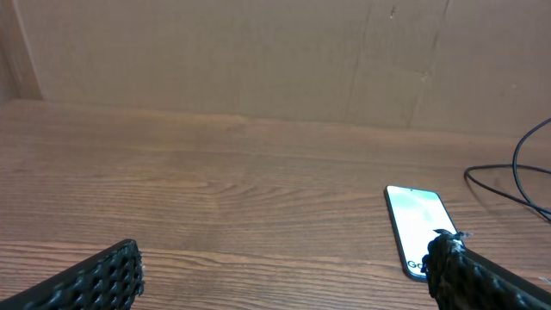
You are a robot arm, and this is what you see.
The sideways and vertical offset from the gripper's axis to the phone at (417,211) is 187 mm right and 155 mm down.
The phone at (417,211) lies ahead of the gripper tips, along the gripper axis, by 226 mm.
